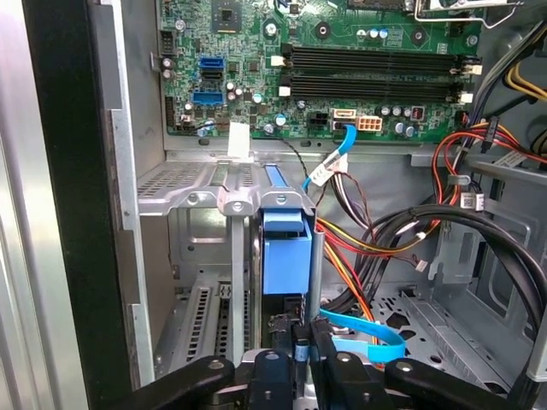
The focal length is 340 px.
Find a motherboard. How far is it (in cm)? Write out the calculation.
Position in the image: (297, 68)
Edge pixels: (161, 70), (479, 70)
Apparent span = 479 - 161 = 318 px
Real span ≈ 24.3 cm
Depth = focal length · real span / apparent span = 340 · 24.3 / 318 = 26.0 cm
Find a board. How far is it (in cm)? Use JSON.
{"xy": [236, 36], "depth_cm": 25.6}
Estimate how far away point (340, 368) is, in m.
0.10
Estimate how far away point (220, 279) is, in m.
0.32
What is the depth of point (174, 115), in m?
0.27
